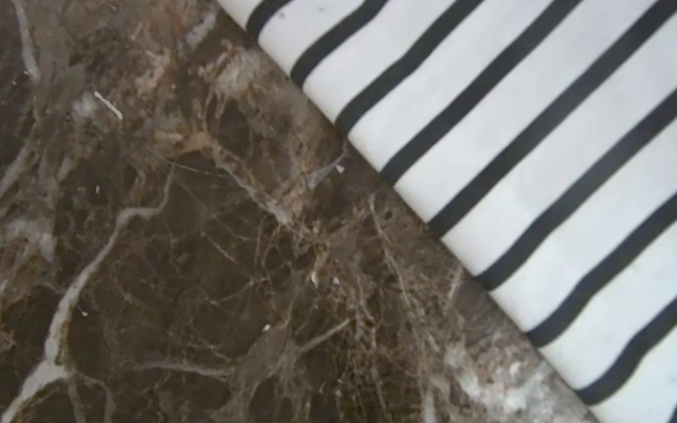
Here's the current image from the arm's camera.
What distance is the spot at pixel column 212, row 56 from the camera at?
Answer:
Roughly 5.8 inches.
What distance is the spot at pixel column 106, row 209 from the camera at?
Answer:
Roughly 6.0 inches.
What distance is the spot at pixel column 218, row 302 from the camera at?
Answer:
Roughly 5.7 inches.
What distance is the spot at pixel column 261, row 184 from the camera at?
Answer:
Roughly 5.6 inches.
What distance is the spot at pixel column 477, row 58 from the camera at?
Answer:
Roughly 5.1 inches.
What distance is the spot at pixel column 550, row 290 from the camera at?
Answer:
Roughly 4.6 inches.
